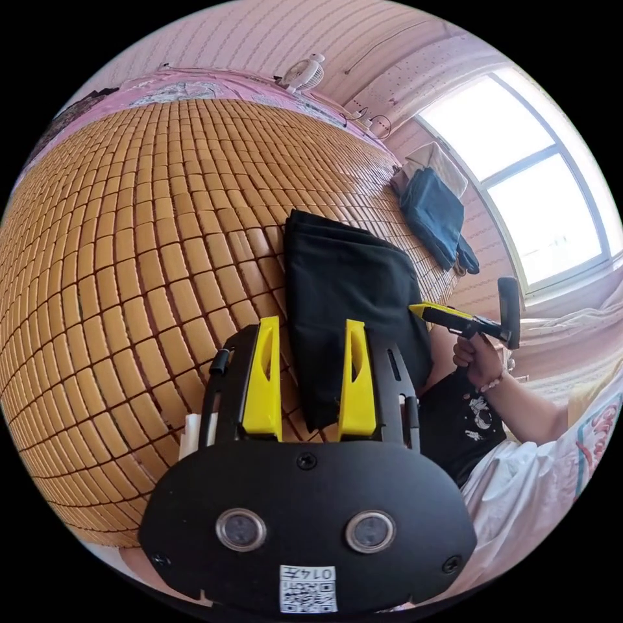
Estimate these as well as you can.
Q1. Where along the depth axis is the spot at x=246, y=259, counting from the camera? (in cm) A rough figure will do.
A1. 18

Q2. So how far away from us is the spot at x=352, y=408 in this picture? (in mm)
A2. 67

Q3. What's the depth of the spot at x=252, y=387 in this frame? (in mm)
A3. 74

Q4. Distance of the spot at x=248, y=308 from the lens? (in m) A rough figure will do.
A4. 0.17

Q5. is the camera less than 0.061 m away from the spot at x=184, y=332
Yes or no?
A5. no

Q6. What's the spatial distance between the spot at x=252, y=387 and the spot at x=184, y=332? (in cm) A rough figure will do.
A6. 10

